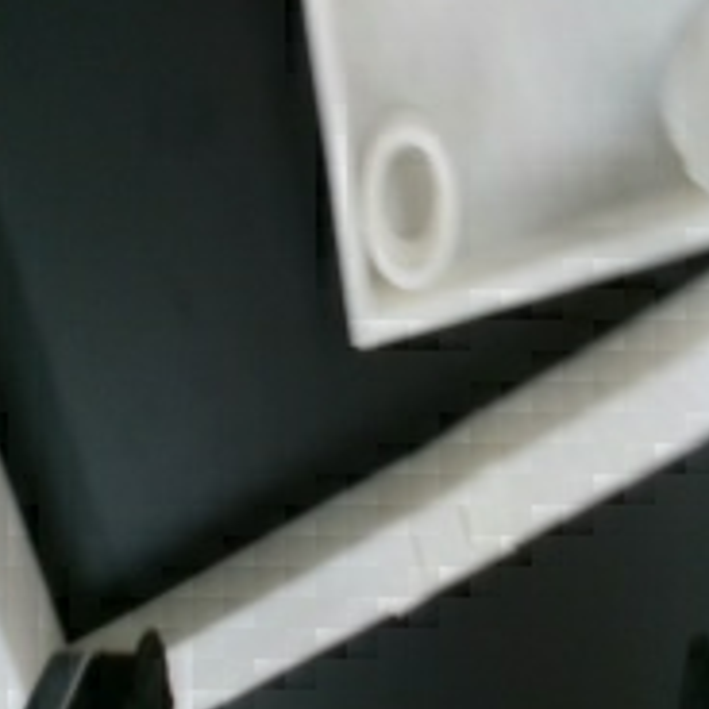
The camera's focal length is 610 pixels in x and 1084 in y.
A string stretched from the point at [48, 649] to the point at [371, 17] would measure 21 centimeters.
From the lens, the point at [491, 121] is about 24 centimeters away.
In the real scene, the point at [707, 421] and the point at [63, 498] are separated by 27 centimeters, point to point.
Seen from the camera, the point at [437, 448] lies at a depth of 26 centimeters.
Comparing the point at [371, 17] with the point at [48, 649], the nearer to the camera is the point at [371, 17].
The distance from the camera to the point at [707, 421] is 23 centimeters.
The range from the camera to the point at [63, 498] is 27 centimeters.
